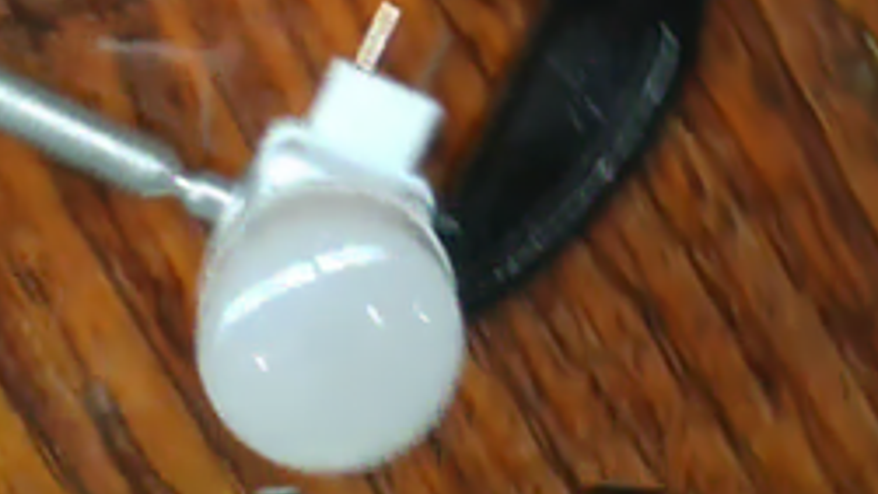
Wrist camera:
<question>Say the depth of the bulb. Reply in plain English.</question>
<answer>Its depth is about 286 mm.</answer>
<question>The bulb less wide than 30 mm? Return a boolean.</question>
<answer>false</answer>
